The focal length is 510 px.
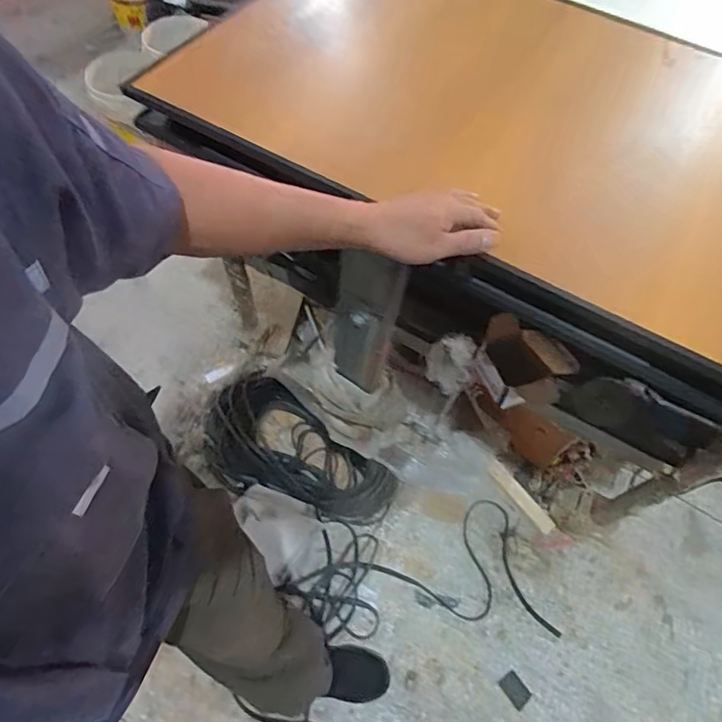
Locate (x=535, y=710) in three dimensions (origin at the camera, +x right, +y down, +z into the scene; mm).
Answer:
(411, 824, 1207)

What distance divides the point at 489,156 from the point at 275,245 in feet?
2.796

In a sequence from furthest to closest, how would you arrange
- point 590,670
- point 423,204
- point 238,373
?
point 238,373, point 590,670, point 423,204

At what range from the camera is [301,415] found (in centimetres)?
150.4

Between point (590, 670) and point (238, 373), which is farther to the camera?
point (238, 373)

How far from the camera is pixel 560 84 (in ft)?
3.166

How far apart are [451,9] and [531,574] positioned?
132.2cm

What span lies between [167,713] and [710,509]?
1.494 m

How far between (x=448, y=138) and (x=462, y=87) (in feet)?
0.407

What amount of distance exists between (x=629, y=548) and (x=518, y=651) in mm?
414

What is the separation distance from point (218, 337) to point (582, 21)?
4.192ft

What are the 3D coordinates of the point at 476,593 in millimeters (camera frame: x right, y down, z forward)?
(297, 600, 1319)

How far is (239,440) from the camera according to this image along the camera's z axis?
1469mm

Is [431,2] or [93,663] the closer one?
[93,663]

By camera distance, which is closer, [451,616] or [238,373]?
[451,616]

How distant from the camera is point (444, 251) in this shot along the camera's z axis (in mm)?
516

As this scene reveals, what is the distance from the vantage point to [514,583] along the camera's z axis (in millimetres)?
1337

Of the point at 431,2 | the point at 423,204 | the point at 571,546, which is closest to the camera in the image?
the point at 423,204

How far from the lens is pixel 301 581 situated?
51.43 inches

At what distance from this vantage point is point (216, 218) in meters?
0.473

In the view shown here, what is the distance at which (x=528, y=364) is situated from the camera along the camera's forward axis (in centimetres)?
95.7

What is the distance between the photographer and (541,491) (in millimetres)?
1404

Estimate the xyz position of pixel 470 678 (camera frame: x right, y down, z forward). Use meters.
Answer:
(0.265, 0.767, 1.237)
